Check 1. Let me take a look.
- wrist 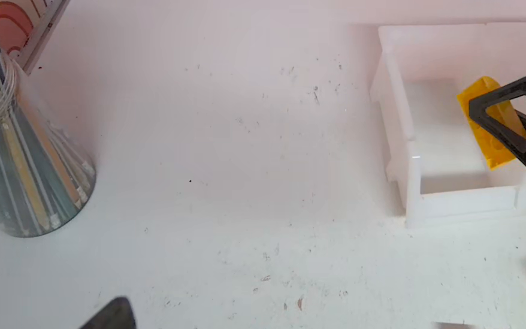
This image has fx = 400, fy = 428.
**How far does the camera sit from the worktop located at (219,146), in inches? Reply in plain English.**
Measured from the camera, the worktop located at (219,146) is 16.8 inches away.

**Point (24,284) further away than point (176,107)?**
no

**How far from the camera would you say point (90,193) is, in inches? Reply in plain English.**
From the viewpoint of this photo, point (90,193) is 16.1 inches away.

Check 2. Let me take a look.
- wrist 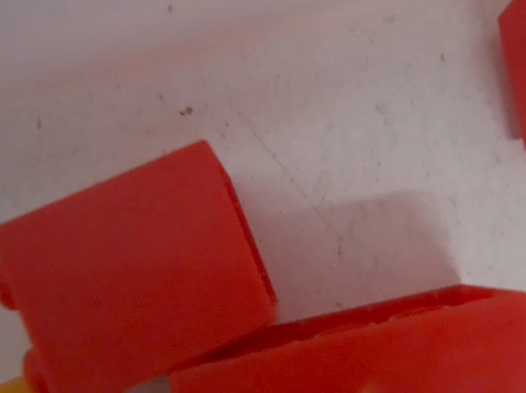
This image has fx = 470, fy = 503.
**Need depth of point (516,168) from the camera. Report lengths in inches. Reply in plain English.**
Point (516,168) sits 4.3 inches from the camera.

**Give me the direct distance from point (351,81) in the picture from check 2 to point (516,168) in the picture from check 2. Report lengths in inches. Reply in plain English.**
distance from point (351,81) in the picture from check 2 to point (516,168) in the picture from check 2 is roughly 1.8 inches

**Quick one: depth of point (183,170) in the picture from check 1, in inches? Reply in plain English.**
The z-distance from the camera to point (183,170) in the picture from check 1 is 16.4 inches.

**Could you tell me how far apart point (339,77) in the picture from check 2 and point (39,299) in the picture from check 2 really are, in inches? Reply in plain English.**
The segment joining point (339,77) in the picture from check 2 and point (39,299) in the picture from check 2 has a length of 3.1 inches.

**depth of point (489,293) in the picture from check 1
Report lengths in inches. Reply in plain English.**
The camera is separated from point (489,293) in the picture from check 1 by 14.0 inches.

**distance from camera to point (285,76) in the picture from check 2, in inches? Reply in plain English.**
From the lens, point (285,76) in the picture from check 2 is about 4.6 inches away.

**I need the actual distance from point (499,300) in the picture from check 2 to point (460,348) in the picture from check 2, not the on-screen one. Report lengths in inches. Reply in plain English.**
The direct distance between point (499,300) in the picture from check 2 and point (460,348) in the picture from check 2 works out to 0.4 inches.

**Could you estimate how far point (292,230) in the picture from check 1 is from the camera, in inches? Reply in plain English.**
The z-distance from the camera to point (292,230) in the picture from check 1 is 15.3 inches.

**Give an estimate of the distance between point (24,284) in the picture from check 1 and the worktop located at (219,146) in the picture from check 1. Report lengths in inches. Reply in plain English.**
The real-world distance between point (24,284) in the picture from check 1 and the worktop located at (219,146) in the picture from check 1 is approximately 7.3 inches.

